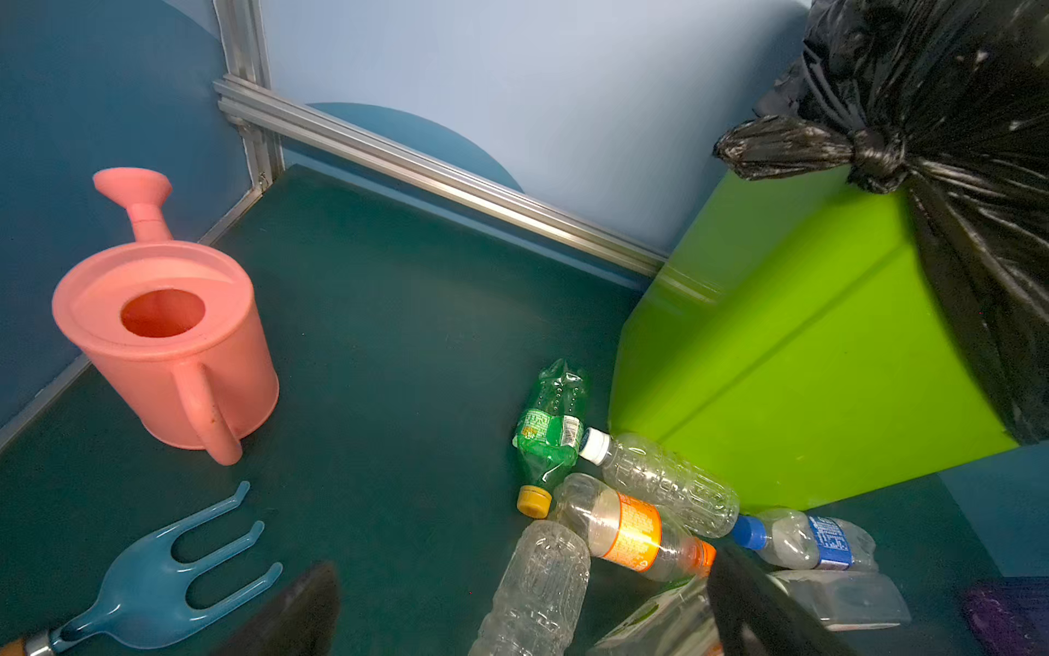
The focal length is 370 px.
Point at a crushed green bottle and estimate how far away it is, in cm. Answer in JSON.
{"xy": [548, 433], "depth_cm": 36.9}
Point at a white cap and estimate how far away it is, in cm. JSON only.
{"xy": [599, 440], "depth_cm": 37.2}
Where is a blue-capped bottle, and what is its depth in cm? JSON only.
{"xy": [795, 540], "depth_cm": 38.1}
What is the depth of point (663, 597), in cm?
29.7
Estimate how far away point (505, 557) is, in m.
0.32
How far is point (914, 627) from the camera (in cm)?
44.1
